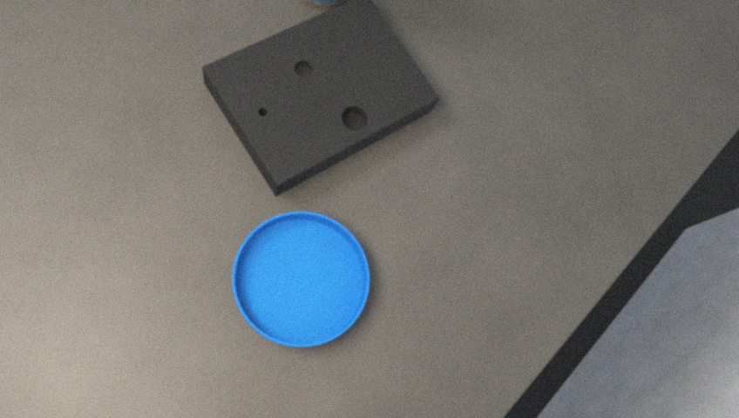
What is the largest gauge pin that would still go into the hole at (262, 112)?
Approx. 6 millimetres
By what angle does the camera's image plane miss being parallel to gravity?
Approx. 69°
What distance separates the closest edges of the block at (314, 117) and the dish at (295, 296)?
Approx. 16 millimetres
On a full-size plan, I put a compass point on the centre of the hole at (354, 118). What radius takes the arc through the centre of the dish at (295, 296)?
Approx. 110 millimetres
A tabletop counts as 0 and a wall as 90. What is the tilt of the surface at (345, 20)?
Approx. 0°
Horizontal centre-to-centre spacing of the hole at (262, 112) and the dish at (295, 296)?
Approx. 109 millimetres
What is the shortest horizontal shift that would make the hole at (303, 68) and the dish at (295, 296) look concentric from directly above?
Approx. 139 millimetres
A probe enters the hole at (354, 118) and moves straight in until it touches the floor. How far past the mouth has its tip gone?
Approx. 9 millimetres
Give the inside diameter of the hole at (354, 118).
Approx. 18 millimetres
